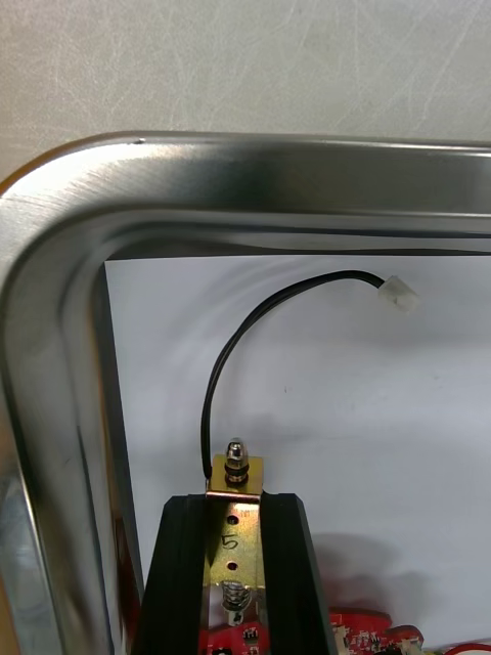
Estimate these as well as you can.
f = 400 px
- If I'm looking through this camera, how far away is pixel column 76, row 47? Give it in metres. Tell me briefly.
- The distance between the lens and pixel column 76, row 47 is 0.084m.
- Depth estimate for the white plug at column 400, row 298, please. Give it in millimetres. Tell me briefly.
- The camera sees the white plug at column 400, row 298 at a depth of 105mm.
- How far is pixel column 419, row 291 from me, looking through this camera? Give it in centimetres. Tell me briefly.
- From where the picture was taken, pixel column 419, row 291 is about 10.5cm away.
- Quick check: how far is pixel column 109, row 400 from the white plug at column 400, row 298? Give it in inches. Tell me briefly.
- distance from pixel column 109, row 400 to the white plug at column 400, row 298 is roughly 3.2in
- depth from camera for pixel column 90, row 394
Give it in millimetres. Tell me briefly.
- The distance from the camera to pixel column 90, row 394 is 100mm.
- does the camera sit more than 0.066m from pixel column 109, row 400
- Yes
